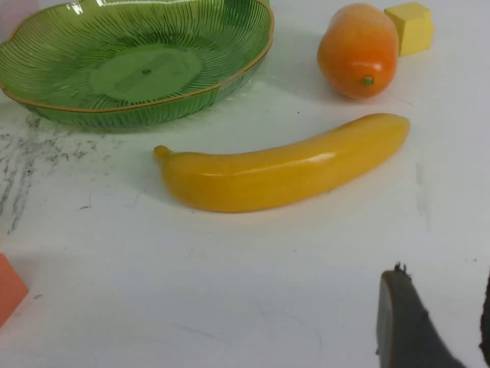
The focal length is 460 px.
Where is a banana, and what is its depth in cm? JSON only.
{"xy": [282, 165], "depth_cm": 28.6}
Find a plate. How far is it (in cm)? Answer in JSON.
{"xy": [83, 62], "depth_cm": 45.7}
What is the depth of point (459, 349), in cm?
22.7
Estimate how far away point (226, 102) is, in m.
0.403
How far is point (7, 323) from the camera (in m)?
0.253
